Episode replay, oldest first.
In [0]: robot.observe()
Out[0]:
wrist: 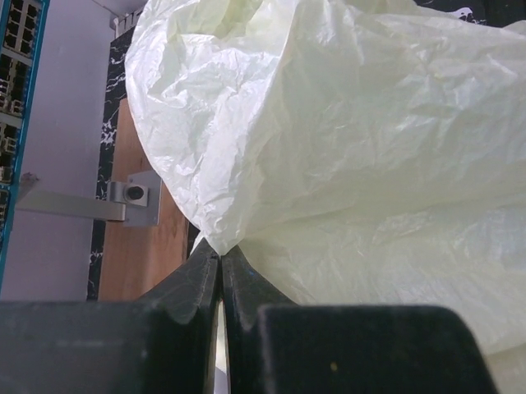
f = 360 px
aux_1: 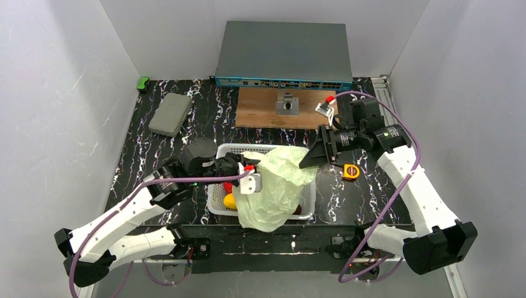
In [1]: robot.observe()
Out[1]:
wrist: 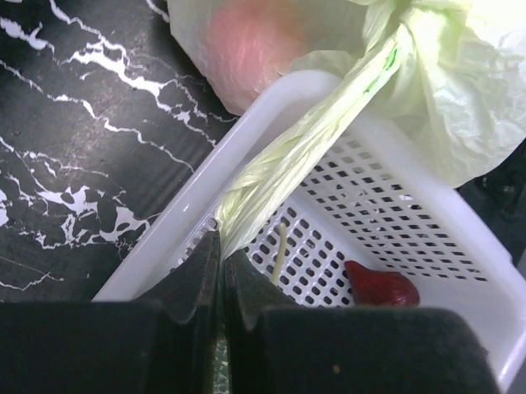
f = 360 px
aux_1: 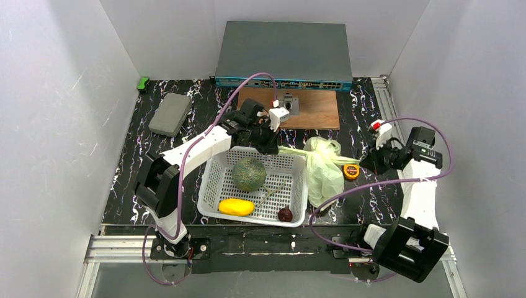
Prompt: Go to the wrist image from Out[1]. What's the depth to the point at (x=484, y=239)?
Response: Maybe 24.4 cm.

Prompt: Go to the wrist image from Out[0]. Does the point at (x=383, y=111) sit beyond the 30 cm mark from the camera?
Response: No.

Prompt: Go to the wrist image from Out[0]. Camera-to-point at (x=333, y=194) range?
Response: Its depth is about 16.9 cm.

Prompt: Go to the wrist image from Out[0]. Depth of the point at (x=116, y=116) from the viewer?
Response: Roughly 74.2 cm from the viewpoint.

